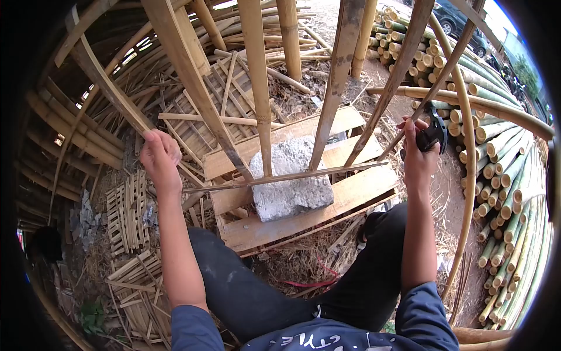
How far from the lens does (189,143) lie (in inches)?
33.63

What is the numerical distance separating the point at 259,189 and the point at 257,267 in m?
0.524

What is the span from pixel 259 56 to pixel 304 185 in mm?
335

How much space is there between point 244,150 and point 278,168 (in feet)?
0.647

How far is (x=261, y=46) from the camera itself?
4.81 inches

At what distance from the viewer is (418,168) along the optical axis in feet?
0.784

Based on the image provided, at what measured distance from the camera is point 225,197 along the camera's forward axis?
536 millimetres

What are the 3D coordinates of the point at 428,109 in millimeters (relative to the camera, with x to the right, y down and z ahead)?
(207, -105, 183)

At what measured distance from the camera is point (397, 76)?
14.7cm

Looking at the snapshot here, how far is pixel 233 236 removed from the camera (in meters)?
0.497

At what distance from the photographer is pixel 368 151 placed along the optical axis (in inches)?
22.81

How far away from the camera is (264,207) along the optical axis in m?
0.428

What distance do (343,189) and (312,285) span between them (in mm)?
485

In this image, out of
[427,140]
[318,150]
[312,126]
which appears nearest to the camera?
[427,140]

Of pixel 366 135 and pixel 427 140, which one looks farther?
pixel 366 135

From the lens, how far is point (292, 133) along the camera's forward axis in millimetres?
592

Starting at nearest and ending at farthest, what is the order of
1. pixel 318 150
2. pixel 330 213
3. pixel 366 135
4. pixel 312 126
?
pixel 366 135 → pixel 318 150 → pixel 330 213 → pixel 312 126

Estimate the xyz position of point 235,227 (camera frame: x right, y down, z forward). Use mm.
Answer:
(-148, 137, 509)

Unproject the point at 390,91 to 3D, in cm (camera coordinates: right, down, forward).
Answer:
(12.7, -10.9, 17.1)

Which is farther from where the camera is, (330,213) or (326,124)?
(330,213)

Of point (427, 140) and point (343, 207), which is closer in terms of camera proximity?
point (427, 140)

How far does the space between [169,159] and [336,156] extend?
0.473 meters

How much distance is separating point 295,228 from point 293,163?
0.597 ft
